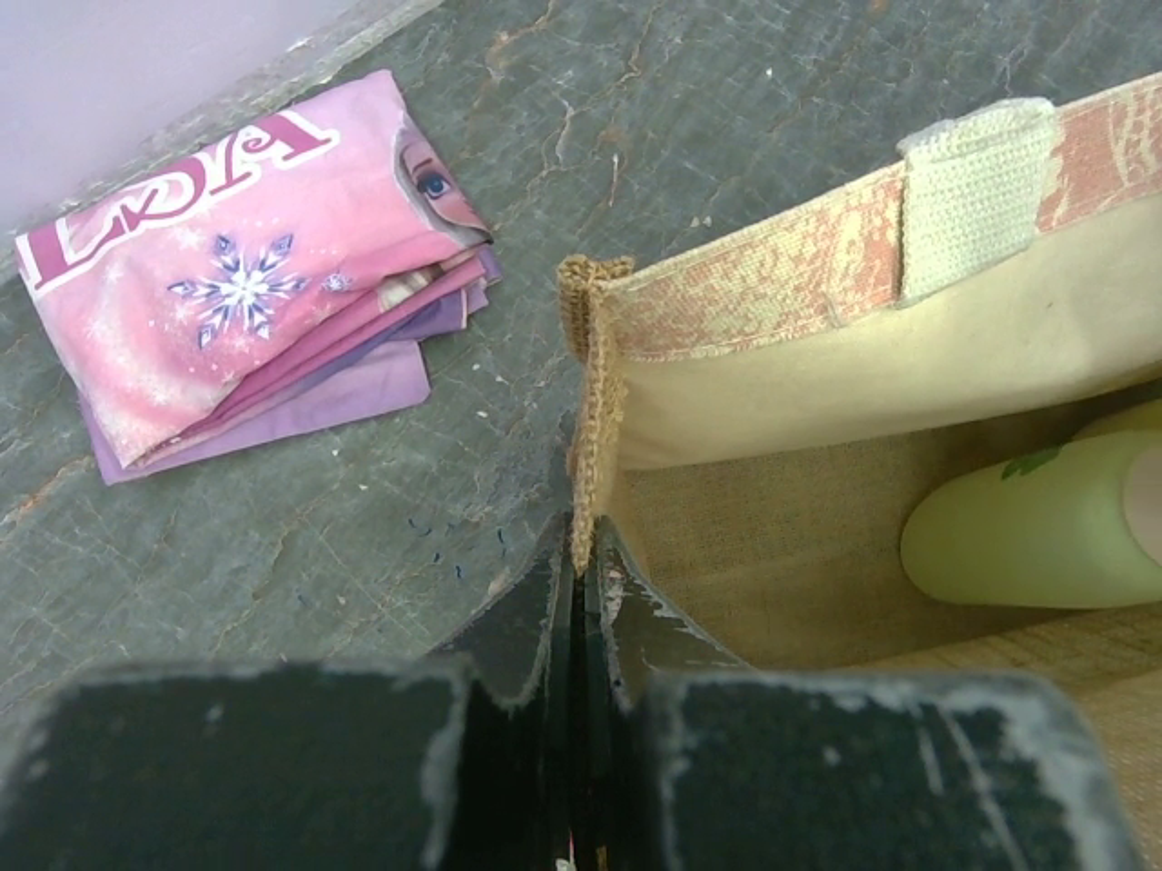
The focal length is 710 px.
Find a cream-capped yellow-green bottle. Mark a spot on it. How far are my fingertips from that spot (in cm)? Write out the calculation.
Where the fingertips would meet: pixel (580, 525), depth ≈ 14.9 cm
Cream-capped yellow-green bottle: pixel (1055, 527), depth ≈ 25.3 cm
Ahead = object depth − fingertip depth = 25.3 − 14.9 = 10.4 cm
Right of the fingertips ≈ 17.0 cm
Down from the fingertips ≈ 1.4 cm
Distance = √(ahead² + right² + down²) = √(10.4² + 17.0² + 1.4²) = 20.0 cm
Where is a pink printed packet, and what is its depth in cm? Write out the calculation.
Location: (178, 289)
Edge pixels: (63, 362), (435, 153)
Size in pixels = √((435 − 63)² + (362 − 153)²) = 427 px
Real size ≈ 21.2 cm
Distance from the camera = focal length × real size ÷ size in pixels = 710 × 21.2 ÷ 427 = 35.3 cm
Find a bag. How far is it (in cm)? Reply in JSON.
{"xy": [926, 325], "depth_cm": 16.6}
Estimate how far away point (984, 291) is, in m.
0.165
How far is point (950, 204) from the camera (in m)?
0.142
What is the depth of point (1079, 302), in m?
0.189
